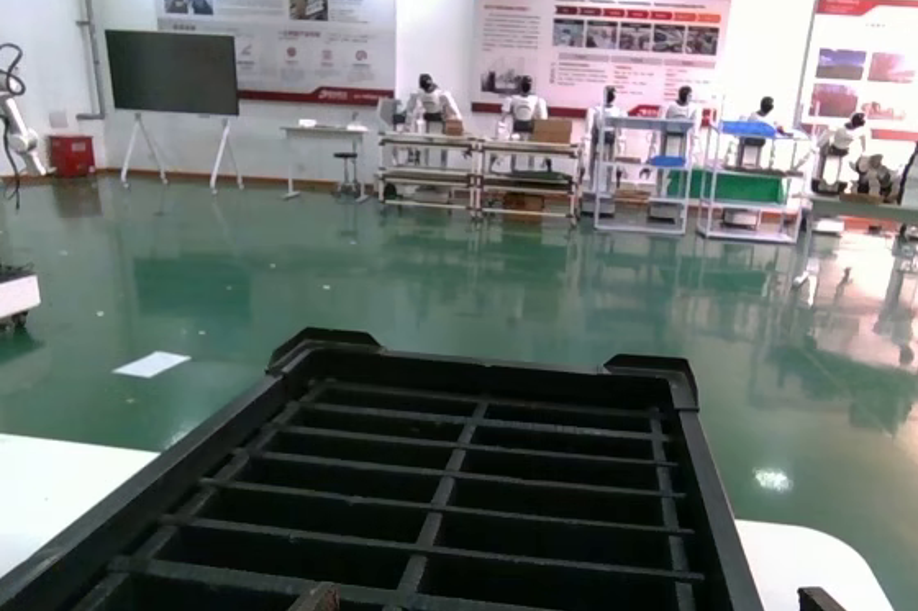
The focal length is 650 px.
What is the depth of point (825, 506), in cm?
200.6
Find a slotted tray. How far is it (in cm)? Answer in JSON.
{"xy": [476, 505], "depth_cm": 41.3}
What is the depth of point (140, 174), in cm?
731.2
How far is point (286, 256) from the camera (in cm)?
454.9
